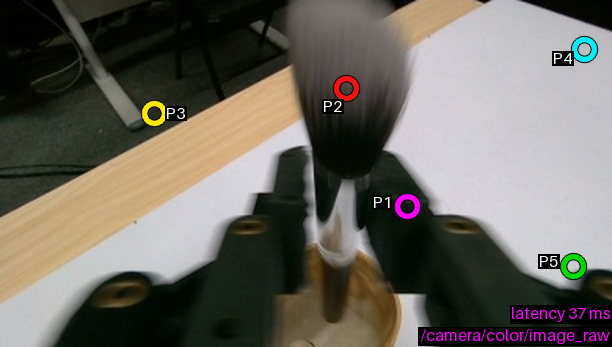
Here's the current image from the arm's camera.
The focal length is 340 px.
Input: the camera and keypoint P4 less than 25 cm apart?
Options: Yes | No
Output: No
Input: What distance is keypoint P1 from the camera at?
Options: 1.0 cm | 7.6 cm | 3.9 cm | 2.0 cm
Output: 7.6 cm
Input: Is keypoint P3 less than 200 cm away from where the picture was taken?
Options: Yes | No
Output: Yes
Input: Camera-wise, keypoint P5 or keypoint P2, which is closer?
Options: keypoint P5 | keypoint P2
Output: keypoint P2
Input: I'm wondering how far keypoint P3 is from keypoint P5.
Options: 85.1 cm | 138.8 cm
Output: 138.8 cm
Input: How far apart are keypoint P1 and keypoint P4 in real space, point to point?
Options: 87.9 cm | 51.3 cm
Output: 51.3 cm
